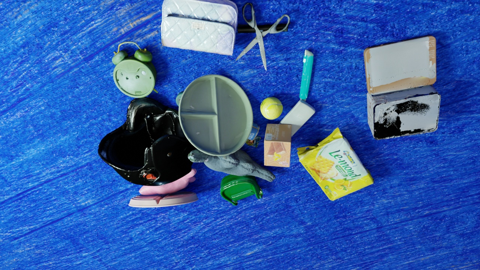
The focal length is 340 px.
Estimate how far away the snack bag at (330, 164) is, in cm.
110.6
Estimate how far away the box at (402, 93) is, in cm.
94.1
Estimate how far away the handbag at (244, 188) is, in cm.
118.7
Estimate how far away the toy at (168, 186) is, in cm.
115.5
